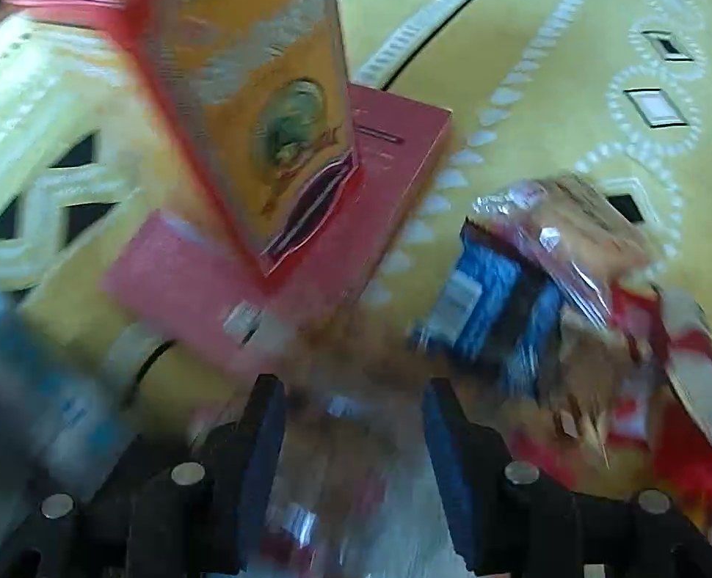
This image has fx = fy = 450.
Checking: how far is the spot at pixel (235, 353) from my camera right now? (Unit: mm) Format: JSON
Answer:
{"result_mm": 183}
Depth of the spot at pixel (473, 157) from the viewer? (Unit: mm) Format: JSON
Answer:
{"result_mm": 226}
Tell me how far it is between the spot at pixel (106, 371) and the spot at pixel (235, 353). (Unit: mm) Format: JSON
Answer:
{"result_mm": 72}
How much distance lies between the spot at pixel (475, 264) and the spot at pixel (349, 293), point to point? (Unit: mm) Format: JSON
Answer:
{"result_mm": 54}
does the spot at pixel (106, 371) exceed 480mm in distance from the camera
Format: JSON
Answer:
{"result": false}
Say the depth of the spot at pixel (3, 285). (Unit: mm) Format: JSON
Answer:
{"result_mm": 211}
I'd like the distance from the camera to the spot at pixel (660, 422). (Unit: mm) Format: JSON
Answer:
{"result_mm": 150}
